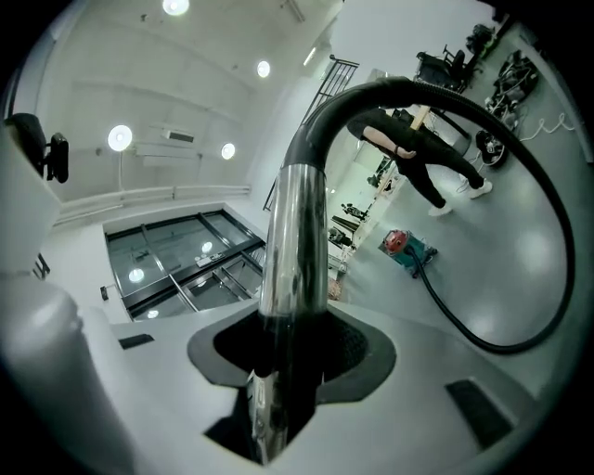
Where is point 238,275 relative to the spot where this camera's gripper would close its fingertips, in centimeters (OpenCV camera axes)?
(-119.6, 89.7, 282.5)

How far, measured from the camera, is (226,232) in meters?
4.172

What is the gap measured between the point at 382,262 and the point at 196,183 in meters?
5.881

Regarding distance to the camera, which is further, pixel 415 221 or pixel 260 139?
pixel 260 139

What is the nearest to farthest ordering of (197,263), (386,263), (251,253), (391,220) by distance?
1. (386,263)
2. (197,263)
3. (391,220)
4. (251,253)

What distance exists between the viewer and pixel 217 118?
366.0 cm

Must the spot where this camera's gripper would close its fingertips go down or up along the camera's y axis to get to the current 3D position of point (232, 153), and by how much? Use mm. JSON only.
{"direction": "up", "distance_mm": 2692}

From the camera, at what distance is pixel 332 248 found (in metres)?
5.504

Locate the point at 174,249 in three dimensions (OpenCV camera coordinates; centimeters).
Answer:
(-273.5, 39.1, 268.0)

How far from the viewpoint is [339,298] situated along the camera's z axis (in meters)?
2.994

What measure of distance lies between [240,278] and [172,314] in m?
1.515

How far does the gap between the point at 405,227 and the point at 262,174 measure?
503.5 cm

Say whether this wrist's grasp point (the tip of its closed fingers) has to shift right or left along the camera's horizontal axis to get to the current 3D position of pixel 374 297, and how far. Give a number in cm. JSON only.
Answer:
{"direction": "right", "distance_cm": 115.5}

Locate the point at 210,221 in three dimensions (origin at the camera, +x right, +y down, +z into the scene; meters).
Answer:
(-2.653, -0.354, 4.169)

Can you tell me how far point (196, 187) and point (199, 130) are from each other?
1968 mm

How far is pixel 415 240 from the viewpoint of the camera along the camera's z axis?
46.45 inches

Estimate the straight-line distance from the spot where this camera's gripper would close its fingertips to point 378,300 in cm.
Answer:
203.5

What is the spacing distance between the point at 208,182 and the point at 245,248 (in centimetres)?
313.9

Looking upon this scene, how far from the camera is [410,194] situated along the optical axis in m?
2.602

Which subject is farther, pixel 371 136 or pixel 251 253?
pixel 251 253

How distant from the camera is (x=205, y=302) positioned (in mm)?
2094

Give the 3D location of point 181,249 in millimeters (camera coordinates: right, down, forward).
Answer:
(-2615, 399, 2807)

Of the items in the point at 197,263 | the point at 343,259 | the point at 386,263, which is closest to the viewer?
the point at 386,263

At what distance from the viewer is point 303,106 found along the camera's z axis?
156.48 inches

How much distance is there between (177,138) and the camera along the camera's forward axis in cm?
231.8

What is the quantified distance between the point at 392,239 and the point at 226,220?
15.770 ft
